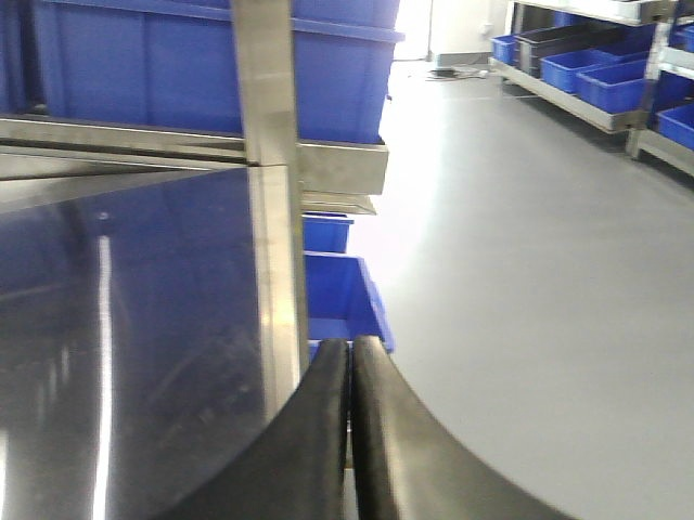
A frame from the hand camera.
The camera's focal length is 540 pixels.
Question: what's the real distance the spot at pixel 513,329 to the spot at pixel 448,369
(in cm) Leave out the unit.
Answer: 29.0

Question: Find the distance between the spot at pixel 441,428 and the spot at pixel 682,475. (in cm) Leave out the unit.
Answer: 139.5

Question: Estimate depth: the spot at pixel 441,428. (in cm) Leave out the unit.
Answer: 8.1

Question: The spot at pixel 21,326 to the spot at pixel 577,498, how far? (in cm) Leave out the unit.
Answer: 113.9

